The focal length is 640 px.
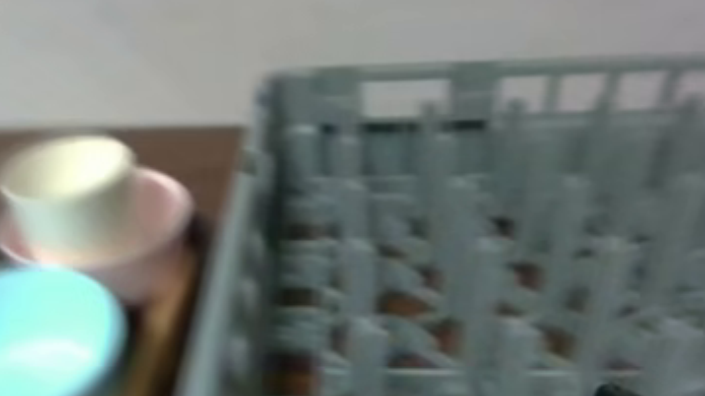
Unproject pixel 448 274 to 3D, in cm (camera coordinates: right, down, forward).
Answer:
(5.5, 4.6, 39.3)

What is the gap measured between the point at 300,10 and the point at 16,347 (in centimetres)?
37.7

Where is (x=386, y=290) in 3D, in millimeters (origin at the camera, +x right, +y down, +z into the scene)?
(19, 55, 387)

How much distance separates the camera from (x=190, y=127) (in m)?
0.619

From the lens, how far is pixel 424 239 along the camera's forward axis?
1.401 feet

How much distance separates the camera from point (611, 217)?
449 mm

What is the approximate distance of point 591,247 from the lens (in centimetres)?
42.4

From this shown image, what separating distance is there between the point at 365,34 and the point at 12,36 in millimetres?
338

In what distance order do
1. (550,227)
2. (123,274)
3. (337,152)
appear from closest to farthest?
1. (123,274)
2. (550,227)
3. (337,152)

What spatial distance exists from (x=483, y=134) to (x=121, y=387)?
1.001 feet

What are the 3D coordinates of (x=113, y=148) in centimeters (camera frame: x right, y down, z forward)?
(-14.1, -2.9, 36.2)

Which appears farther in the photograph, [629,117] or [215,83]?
[215,83]

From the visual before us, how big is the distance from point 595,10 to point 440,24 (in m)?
0.126

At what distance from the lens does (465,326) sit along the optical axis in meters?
0.354

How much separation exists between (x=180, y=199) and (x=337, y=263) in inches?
4.26

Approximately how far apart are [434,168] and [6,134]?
0.440 metres

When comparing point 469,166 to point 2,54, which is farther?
point 2,54

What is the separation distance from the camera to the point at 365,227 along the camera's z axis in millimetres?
402

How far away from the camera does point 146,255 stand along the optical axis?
0.350 meters

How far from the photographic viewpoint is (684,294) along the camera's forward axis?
38.0 cm

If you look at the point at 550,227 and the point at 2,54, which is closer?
the point at 550,227

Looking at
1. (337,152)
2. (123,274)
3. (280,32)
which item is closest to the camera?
(123,274)

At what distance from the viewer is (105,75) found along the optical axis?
0.598 meters
